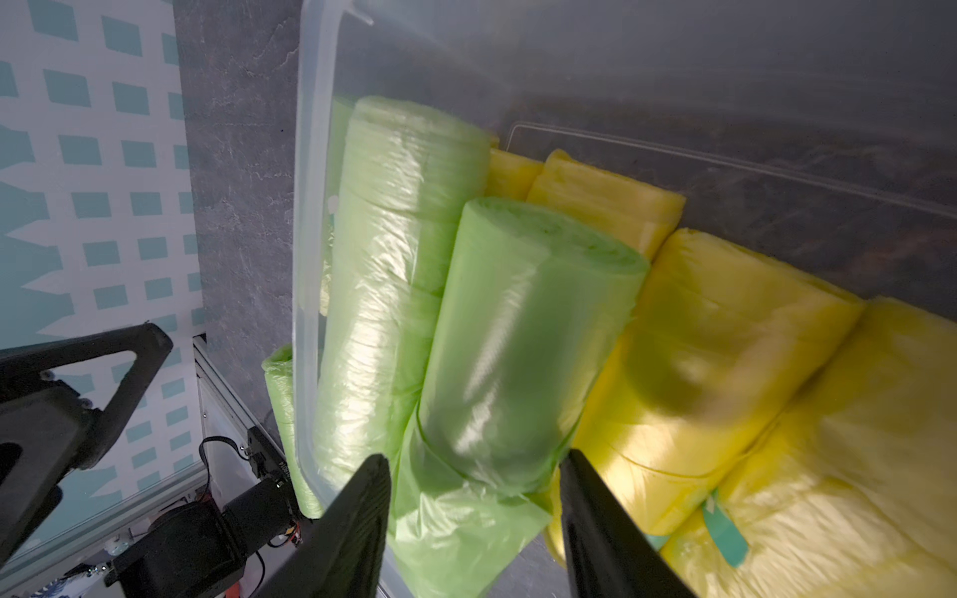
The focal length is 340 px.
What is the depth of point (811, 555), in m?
0.089
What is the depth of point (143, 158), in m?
0.428
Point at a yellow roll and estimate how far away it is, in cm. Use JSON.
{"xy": [613, 202], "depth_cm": 10.6}
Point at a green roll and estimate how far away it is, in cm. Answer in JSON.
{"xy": [416, 154], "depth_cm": 9.5}
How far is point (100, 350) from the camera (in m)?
0.157
